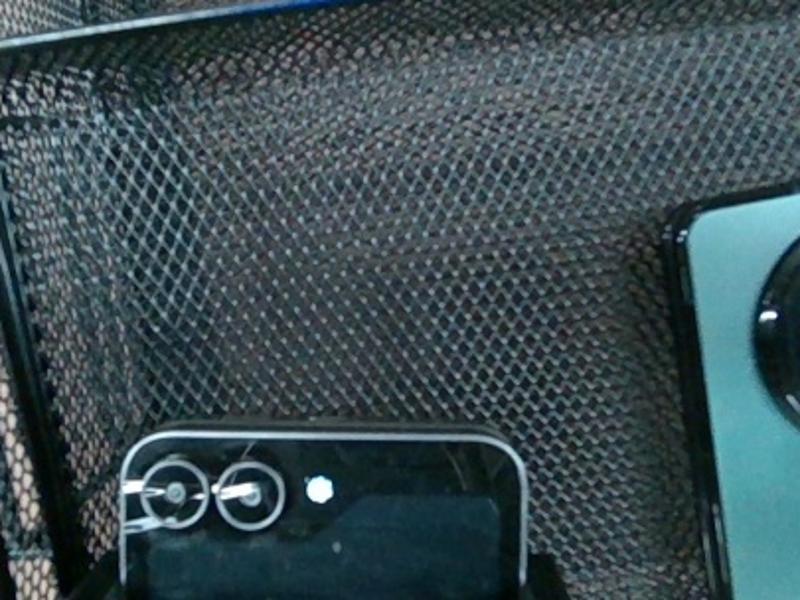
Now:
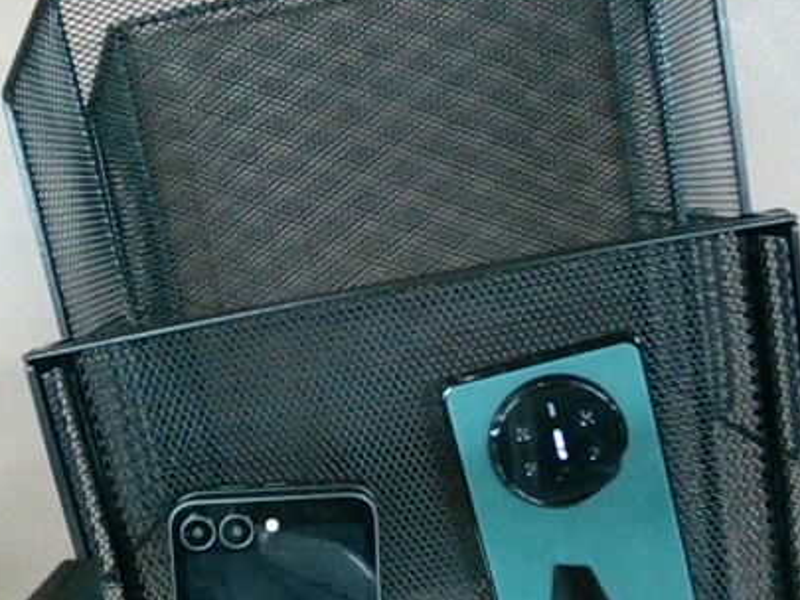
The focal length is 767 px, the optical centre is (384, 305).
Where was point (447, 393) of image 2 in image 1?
[691, 228]
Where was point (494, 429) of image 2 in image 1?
[770, 298]
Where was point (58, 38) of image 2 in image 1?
out of view
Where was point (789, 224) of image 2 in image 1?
out of view
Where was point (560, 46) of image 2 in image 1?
out of view
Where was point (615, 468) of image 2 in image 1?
out of view
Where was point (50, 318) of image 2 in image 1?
out of view
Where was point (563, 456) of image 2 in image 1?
out of view
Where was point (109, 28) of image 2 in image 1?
out of view
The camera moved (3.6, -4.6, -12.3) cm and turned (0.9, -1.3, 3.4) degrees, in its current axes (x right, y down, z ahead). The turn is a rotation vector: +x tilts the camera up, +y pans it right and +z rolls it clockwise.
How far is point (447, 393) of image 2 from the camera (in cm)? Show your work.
In image 1: (691, 228)
Lens distortion: small
With the camera's turn undone = (691, 228) rotated by (-0.9, 1.3, -3.4) degrees = (706, 221)
Disparity in x = 706 - 447 = 259 px
Pixels from centre = 706 - 384 = 322 px
Depth = (focal length * move right - pixels from centre * move ahead) / disparity = (767 * 3.6 - 322 * (-12.3)) / 259 = (2761.2 - (-3960.6)) / 259 = 6721.8 / 259 = 26.0 cm
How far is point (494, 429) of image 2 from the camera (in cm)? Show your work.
In image 1: (770, 298)
Lens distortion: small
With the camera's turn undone = (770, 298) rotated by (-0.9, 1.3, -3.4) degrees = (791, 286)
Disparity in x = 791 - 494 = 297 px
Pixels from centre = 791 - 384 = 407 px
Depth = (focal length * move right - pixels from centre * move ahead) / disparity = (767 * 3.6 - 407 * (-12.3)) / 297 = (2761.2 - (-5006.1)) / 297 = 7767.3 / 297 = 26.2 cm
